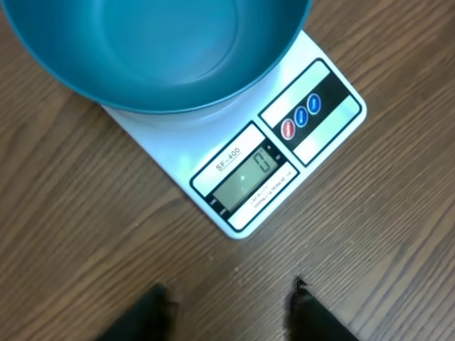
From the tips of the fingers, how far is it to the scale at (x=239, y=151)? (in centimetres) Looks like 16.5 centimeters.
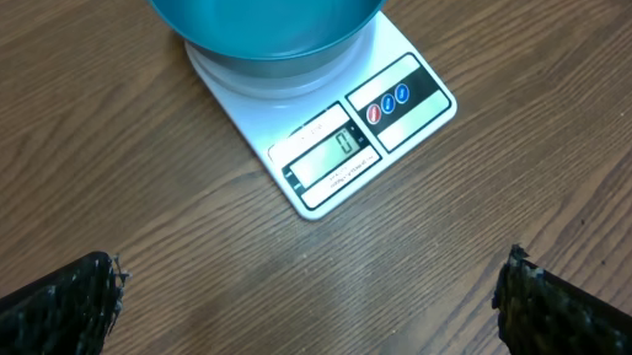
From the tips of the fingers, how far is it to the scale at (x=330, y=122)? (in centimetres) Looks like 21.1 centimeters.
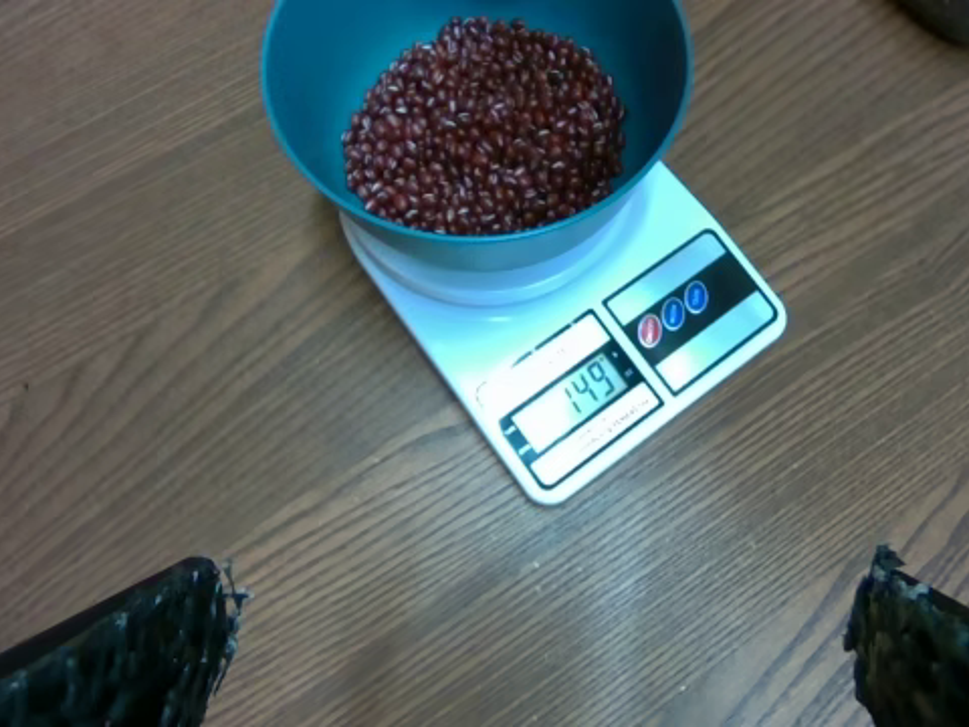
From the tips of the fingers, how far is it to the scale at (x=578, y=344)? (in centimetres) Looks like 21.3 centimeters.
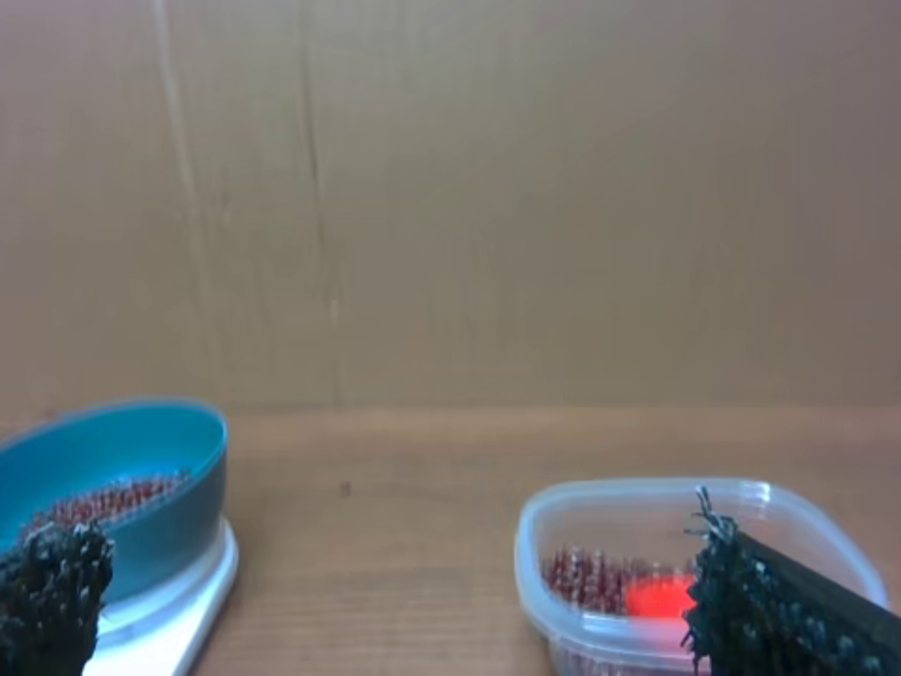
From the tips of the fingers, how far is it to the smooth white plastic scale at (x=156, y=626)? (in centimetres) Looks like 31.5 centimeters.
